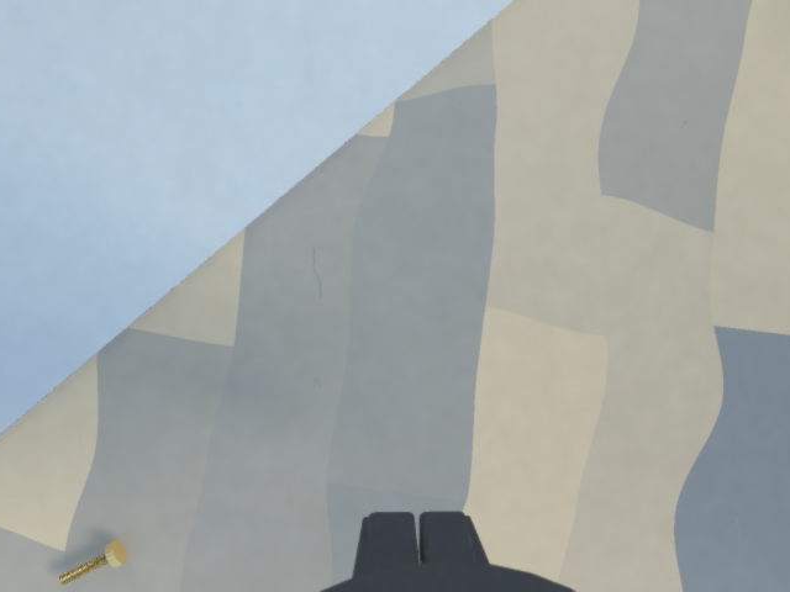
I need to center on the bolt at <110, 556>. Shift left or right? left
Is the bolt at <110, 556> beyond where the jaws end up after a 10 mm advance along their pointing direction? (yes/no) yes
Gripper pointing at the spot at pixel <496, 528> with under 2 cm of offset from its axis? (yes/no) no
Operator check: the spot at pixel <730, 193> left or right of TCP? right
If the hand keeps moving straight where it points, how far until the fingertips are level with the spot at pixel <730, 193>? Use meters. ~0.059 m
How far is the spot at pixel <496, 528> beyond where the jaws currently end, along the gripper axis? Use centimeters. ~3.6 cm
